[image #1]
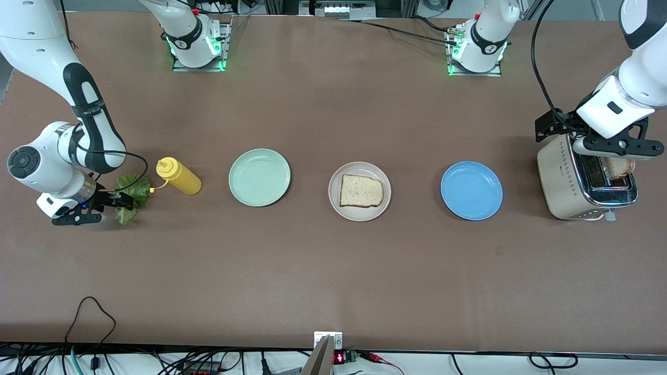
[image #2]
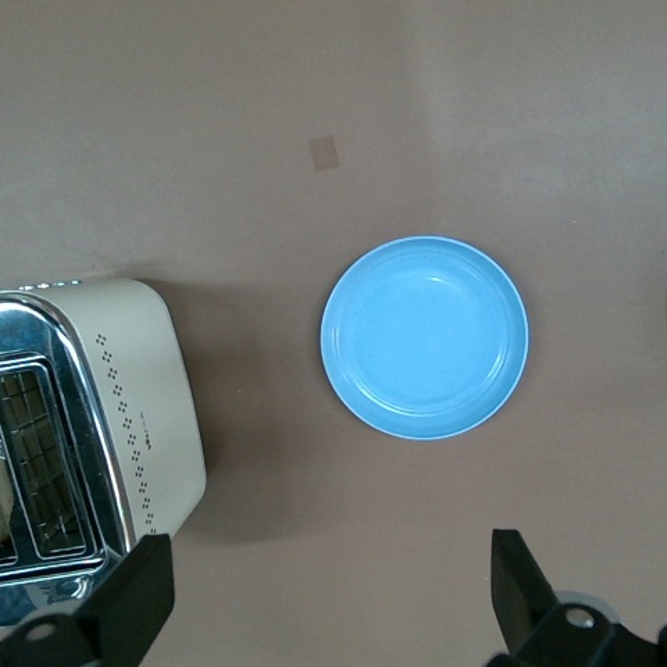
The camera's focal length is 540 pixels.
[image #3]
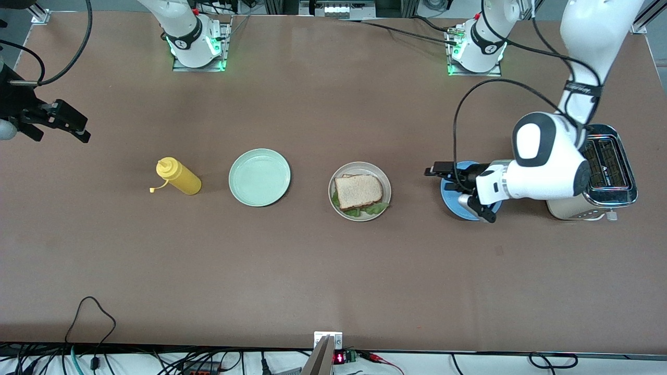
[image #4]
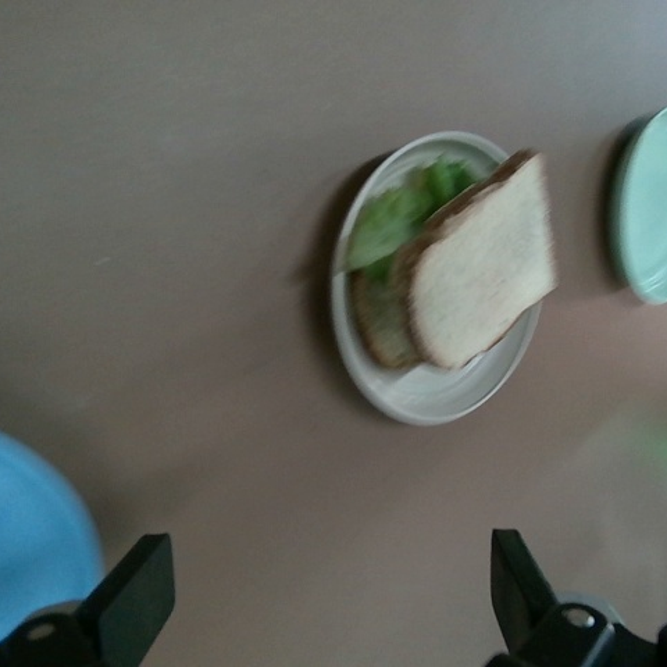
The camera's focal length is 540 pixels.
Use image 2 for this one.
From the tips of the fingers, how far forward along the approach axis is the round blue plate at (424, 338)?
About 37.2 centimetres along the axis.
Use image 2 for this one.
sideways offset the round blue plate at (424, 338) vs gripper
Something like 6.3 centimetres to the right.
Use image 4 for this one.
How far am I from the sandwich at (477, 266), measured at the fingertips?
22.3 centimetres from the fingertips.
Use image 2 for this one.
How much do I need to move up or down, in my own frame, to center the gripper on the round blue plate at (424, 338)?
Nudge it 3.1 centimetres up.
